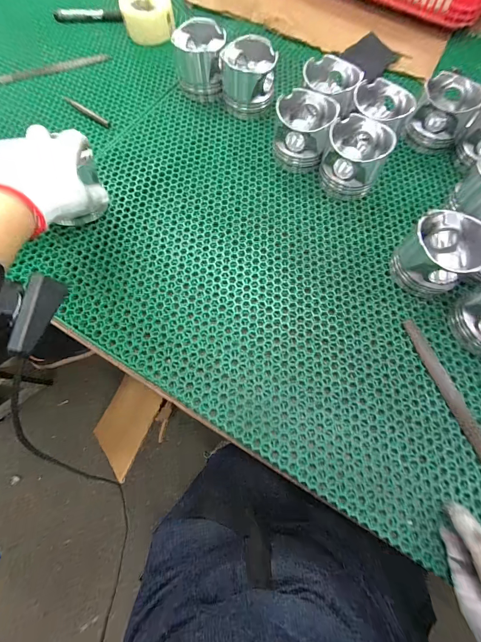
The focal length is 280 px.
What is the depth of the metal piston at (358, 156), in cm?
41.7
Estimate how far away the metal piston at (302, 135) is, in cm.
43.2
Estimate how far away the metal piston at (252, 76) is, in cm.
47.5
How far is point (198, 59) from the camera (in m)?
0.44
